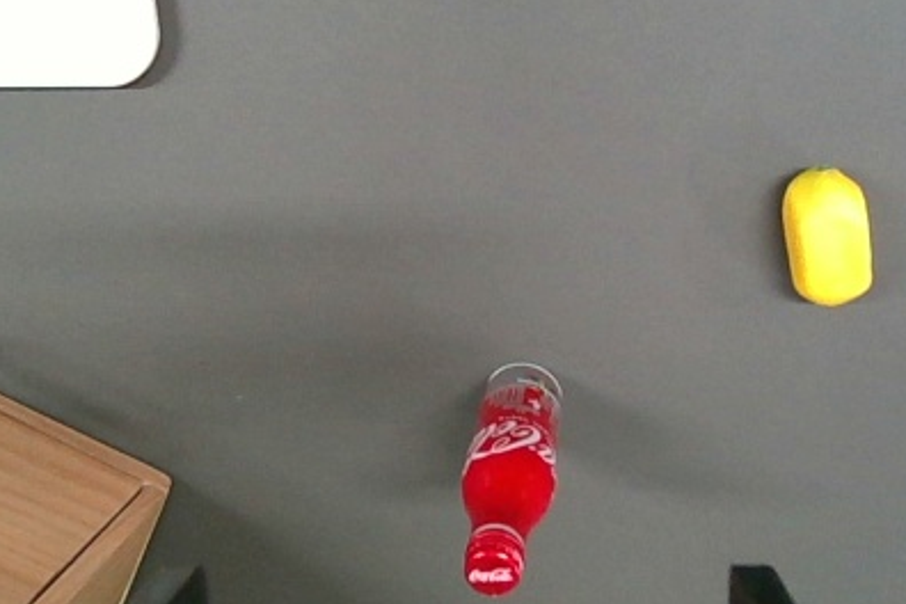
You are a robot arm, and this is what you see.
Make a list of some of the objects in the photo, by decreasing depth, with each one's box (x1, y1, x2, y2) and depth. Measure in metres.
- yellow block: [782, 167, 872, 307], 0.488 m
- red Coca-Cola bottle: [462, 364, 563, 597], 0.463 m

